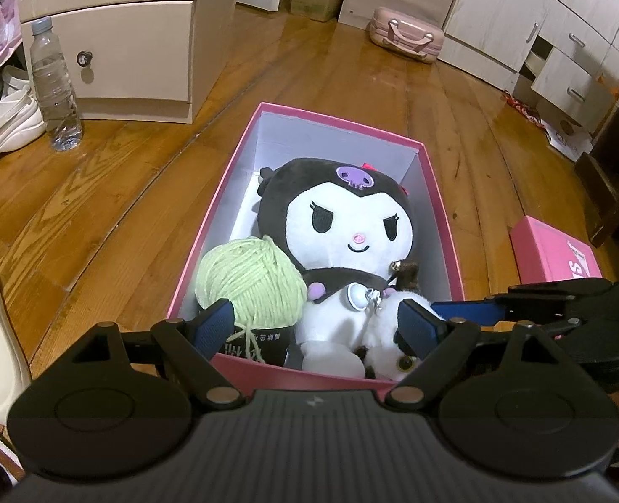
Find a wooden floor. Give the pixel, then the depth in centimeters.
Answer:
(100, 189), 34.0 centimeters

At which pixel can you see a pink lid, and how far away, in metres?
(554,256), 0.371 metres

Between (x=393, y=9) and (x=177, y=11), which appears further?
(x=393, y=9)

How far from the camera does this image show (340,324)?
22.0cm

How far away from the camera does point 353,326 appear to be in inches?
8.56

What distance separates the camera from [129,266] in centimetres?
29.2

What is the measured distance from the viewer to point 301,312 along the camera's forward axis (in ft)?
0.74

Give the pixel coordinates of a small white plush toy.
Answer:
(395, 337)

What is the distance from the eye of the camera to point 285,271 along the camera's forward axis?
0.21 meters

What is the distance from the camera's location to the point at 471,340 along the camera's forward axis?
0.277 ft

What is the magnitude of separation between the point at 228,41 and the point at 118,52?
320 mm

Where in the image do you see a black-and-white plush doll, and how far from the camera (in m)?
[347,232], 0.243 m

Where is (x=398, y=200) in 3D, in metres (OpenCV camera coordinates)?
(0.079, -0.045, 0.271)

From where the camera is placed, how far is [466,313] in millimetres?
201

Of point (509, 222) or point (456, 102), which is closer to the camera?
point (509, 222)

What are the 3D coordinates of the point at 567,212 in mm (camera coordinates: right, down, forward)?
(643, -85, 579)

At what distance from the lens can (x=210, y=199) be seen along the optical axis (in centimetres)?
36.9

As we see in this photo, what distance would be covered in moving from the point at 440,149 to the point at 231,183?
465mm

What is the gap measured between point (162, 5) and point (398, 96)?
58.6 cm

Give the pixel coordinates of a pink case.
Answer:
[407,37]

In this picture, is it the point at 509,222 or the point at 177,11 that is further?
the point at 509,222

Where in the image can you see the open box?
(431, 189)

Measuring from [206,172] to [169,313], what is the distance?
27.3 centimetres
